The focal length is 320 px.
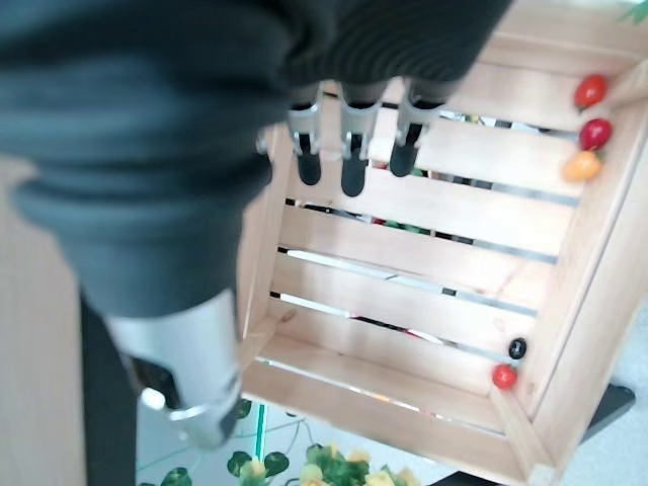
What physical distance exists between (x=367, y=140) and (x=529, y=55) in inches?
8.57

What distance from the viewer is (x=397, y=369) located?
1.286ft

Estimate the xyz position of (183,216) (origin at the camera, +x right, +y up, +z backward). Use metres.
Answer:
(-0.020, 0.007, -0.052)

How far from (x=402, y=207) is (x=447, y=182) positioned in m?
0.050

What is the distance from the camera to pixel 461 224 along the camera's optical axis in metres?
0.343

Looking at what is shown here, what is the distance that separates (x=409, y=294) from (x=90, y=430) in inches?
13.12

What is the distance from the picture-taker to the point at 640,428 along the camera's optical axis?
0.453m

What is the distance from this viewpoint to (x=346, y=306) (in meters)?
0.396

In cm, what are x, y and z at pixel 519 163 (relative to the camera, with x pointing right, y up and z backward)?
(20.8, 9.5, -31.6)

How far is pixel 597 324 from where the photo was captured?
252 mm

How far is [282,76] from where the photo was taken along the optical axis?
0.057 metres

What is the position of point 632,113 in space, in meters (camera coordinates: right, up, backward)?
(0.267, 0.120, -0.259)

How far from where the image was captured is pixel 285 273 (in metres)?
0.407

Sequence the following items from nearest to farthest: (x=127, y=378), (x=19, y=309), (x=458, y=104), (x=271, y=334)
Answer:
(x=19, y=309)
(x=127, y=378)
(x=458, y=104)
(x=271, y=334)

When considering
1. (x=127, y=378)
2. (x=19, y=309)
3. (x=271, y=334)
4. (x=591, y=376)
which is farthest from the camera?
(x=271, y=334)

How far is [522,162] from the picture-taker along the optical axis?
1.034 feet

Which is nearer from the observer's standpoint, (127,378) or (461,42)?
(461,42)

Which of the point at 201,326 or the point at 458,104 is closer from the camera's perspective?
the point at 201,326

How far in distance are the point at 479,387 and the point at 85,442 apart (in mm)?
393

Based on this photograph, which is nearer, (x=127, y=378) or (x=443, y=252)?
(x=127, y=378)

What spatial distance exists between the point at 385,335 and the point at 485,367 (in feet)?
0.376

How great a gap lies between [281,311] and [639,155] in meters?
0.372

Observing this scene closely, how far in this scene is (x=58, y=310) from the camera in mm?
84
